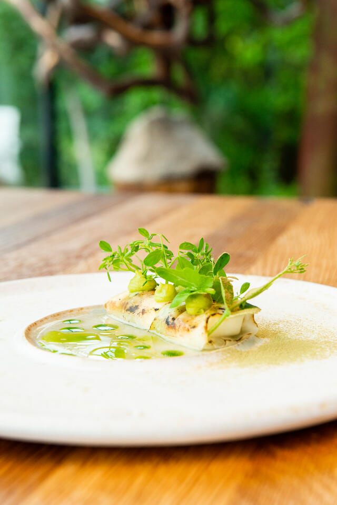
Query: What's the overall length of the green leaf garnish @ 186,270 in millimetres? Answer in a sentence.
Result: That's around 101 mm.
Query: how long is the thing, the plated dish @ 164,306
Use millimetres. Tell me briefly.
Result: 135 mm end to end.
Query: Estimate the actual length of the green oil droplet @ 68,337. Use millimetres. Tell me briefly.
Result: around 28 mm
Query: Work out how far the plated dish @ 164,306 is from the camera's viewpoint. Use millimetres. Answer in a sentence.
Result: The camera is 471 mm from the plated dish @ 164,306.
